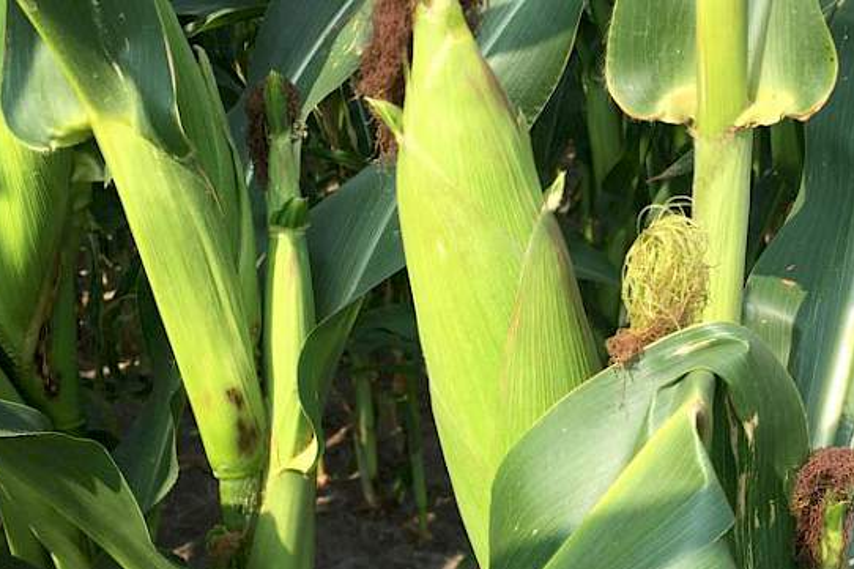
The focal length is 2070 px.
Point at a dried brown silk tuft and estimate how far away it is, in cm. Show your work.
Pixel: (826, 492)
Endpoints: (799, 547), (848, 449)
Apparent size = √((848 - 799)² + (547 - 449)²) = 110 px
Real size ≈ 3.3 cm
Distance = focal length × real size / apparent size = 2070 × 3.3 / 110 = 62.1 cm
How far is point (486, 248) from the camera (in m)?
0.617
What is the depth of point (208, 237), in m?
0.675
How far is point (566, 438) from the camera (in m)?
0.604
